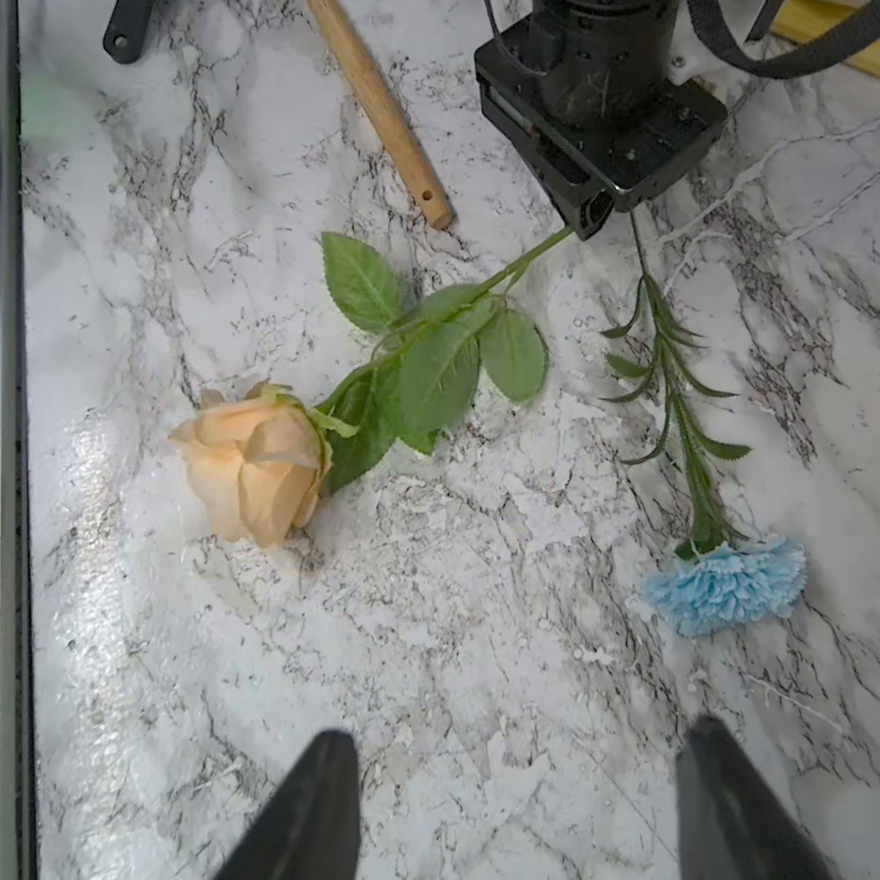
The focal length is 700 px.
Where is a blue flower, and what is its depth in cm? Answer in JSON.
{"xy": [738, 586], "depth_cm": 30.3}
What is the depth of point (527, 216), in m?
0.422
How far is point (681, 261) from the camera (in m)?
0.426
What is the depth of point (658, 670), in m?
0.331
